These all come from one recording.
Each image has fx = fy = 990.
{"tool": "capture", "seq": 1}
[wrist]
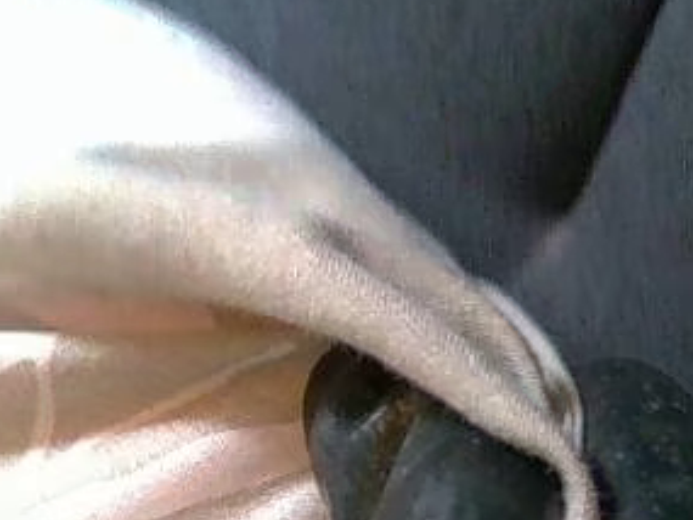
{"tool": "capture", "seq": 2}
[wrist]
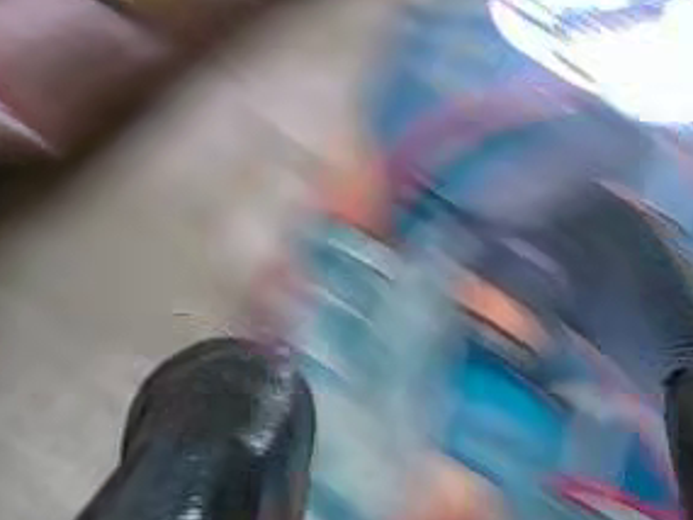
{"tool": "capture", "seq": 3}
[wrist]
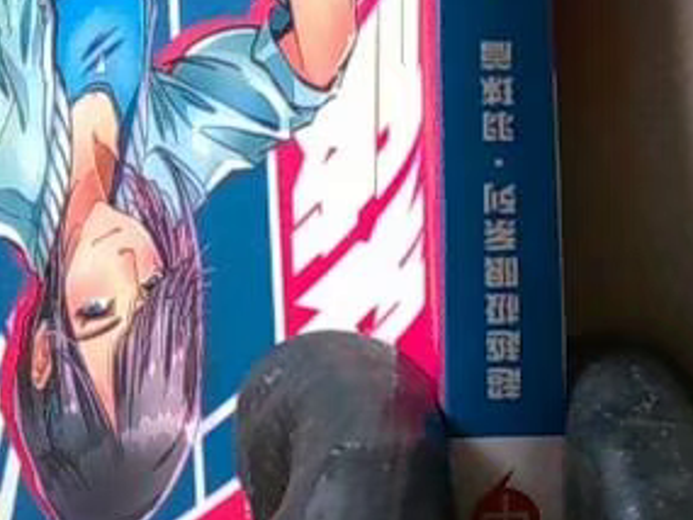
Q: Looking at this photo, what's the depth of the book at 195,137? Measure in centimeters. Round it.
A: The book at 195,137 has a depth from the camera of 15 centimetres.
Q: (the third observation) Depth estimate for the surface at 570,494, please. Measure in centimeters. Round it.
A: Relative to the camera, the surface at 570,494 sits at a depth of 8 centimetres.
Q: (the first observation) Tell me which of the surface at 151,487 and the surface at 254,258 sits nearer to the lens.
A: Between the surface at 151,487 and the surface at 254,258, the one closer to the camera is the surface at 254,258.
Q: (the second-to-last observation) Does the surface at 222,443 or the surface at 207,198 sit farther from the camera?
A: Seen from the camera, of the surface at 222,443 and the surface at 207,198 the further one is the surface at 207,198.
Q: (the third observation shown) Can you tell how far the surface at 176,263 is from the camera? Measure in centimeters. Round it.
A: The range from the camera to the surface at 176,263 is 15 centimetres.
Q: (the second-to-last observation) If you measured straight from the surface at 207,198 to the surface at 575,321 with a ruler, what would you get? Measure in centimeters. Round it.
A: Taking depth into account, the surface at 207,198 and the surface at 575,321 are 11 centimetres apart.
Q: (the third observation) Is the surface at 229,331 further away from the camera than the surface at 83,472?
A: nope
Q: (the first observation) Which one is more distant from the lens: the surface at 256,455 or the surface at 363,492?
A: From the camera's viewpoint, the farther of the surface at 256,455 and the surface at 363,492 is the surface at 256,455.
